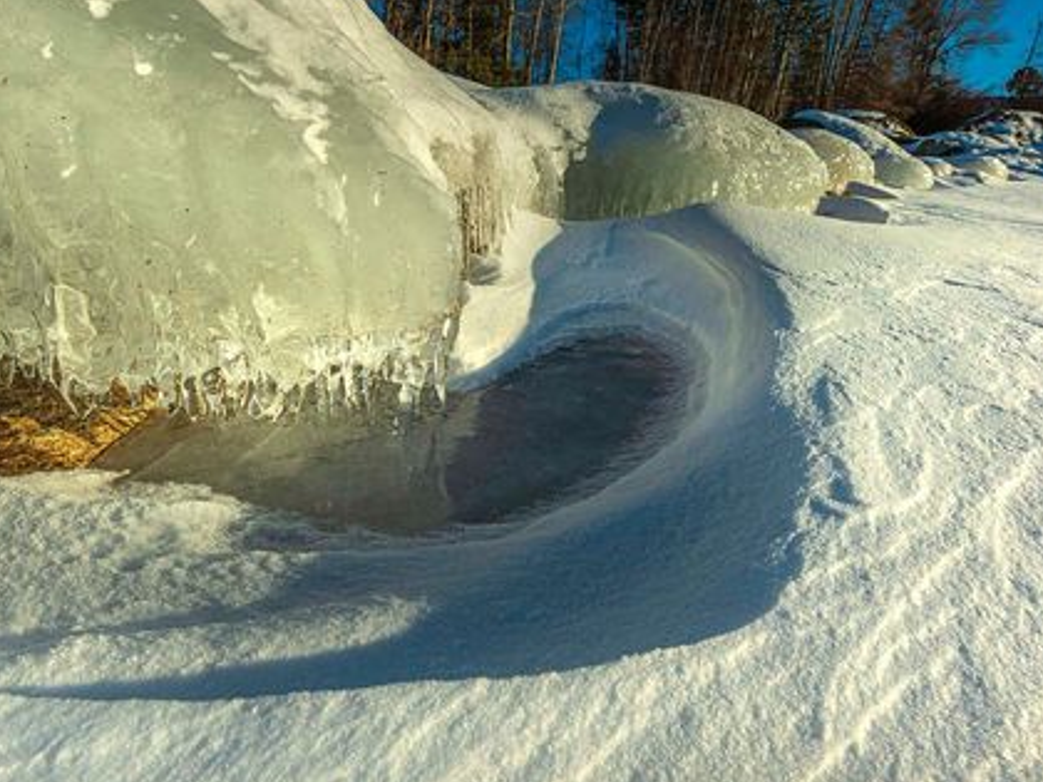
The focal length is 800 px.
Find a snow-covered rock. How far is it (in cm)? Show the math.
Pixel: (656, 150)
Opposite edges: (475, 95), (825, 179)
Apparent size = √((825 − 475)² + (179 − 95)²) = 360 px
Actual size ≈ 136.9 cm
Distance = focal length × actual size ÷ apparent size = 800 × 136.9 ÷ 360 = 304.2 cm
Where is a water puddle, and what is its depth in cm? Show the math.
Pixel: (448, 448)
Opposite edges: (105, 467), (681, 408)
Apparent size = √((681 − 105)² + (467 − 408)²) = 579 px
Actual size ≈ 122.7 cm
Distance = focal length × actual size ÷ apparent size = 800 × 122.7 ÷ 579 = 169.5 cm
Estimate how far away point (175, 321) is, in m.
1.582
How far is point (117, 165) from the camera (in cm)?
150.7
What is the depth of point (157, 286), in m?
1.560
